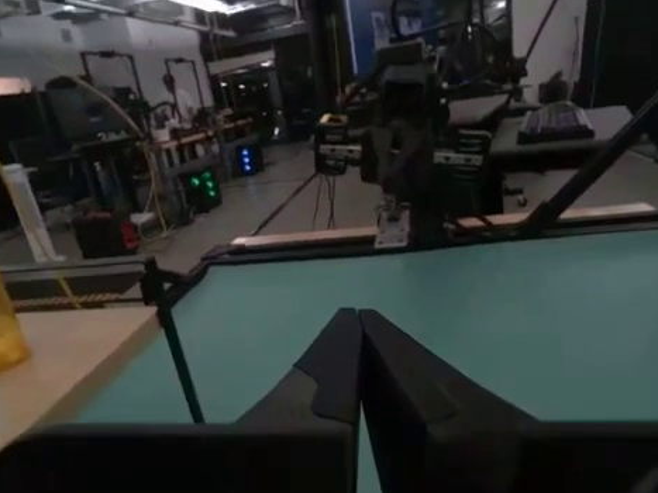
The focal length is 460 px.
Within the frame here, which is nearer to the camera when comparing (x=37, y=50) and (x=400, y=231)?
(x=400, y=231)

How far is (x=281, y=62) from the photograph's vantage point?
16.207ft

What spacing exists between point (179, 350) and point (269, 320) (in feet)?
0.894

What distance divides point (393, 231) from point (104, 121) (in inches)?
181.72

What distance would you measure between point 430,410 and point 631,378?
1.272ft

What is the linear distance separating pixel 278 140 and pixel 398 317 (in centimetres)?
485.0

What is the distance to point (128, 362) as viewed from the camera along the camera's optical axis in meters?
0.241

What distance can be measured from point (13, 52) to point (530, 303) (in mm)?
5701

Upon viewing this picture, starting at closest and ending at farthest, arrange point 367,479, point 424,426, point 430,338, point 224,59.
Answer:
point 424,426
point 367,479
point 430,338
point 224,59

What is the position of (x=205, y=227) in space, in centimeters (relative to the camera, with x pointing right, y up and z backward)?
(-125.9, 19.3, -460.4)

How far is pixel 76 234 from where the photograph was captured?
4.084 metres

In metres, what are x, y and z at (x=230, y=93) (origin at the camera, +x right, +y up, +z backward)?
(-1.089, 1.684, -5.013)

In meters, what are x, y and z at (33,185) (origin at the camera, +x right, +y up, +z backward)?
(-2.996, 0.622, -4.515)

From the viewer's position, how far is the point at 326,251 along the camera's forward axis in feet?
2.408

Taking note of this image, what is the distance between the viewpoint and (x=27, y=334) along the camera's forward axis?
0.266m

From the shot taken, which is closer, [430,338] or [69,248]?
[430,338]

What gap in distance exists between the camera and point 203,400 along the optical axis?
42.2cm

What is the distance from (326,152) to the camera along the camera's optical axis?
0.513 meters

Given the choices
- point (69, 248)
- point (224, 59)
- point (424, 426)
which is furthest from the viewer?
point (224, 59)

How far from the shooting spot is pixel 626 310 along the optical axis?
458 mm

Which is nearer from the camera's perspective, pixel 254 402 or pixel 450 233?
pixel 254 402

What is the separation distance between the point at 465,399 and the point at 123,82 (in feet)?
18.119

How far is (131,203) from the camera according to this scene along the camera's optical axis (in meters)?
4.639
